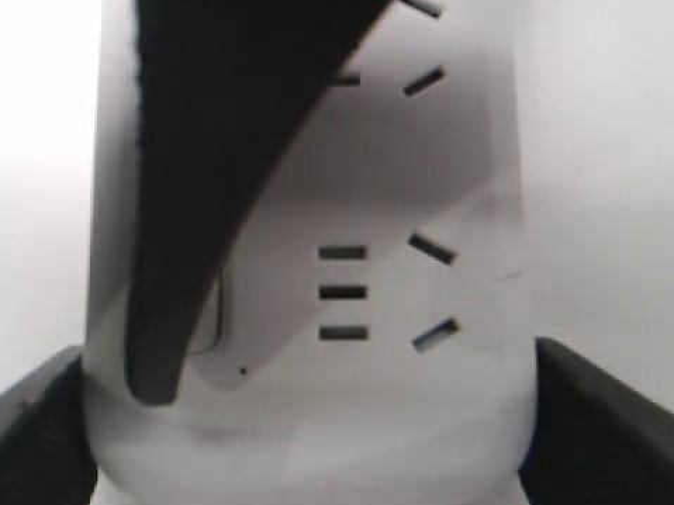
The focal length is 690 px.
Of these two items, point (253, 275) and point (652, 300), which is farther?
point (652, 300)

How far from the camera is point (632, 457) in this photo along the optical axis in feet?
0.277

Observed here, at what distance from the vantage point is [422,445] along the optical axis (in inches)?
4.01

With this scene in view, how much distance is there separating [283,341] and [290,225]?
0.72 inches

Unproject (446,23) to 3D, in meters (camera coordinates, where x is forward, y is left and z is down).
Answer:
(0.119, -0.019, -0.039)

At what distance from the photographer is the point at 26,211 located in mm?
138

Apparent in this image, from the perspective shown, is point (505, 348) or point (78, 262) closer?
point (505, 348)

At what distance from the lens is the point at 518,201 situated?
0.113 meters

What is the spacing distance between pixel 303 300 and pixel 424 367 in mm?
21

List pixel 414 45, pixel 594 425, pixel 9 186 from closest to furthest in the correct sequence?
pixel 594 425
pixel 414 45
pixel 9 186

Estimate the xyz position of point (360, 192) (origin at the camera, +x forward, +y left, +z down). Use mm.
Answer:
(112, -4, -10)

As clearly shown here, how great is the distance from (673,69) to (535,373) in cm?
8.3

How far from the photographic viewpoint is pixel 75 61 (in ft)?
0.471

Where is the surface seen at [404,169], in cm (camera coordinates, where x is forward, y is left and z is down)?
(11.3, -1.1, -1.3)

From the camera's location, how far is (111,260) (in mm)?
109

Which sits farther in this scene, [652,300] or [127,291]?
[652,300]

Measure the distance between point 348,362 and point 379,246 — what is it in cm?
1.9

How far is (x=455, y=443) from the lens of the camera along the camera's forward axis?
10.2cm

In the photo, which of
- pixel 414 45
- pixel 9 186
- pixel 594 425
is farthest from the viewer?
pixel 9 186

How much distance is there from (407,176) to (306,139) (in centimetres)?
1.8

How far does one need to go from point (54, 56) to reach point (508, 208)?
0.324 ft

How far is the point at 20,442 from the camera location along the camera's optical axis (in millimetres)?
85

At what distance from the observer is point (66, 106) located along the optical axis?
142mm
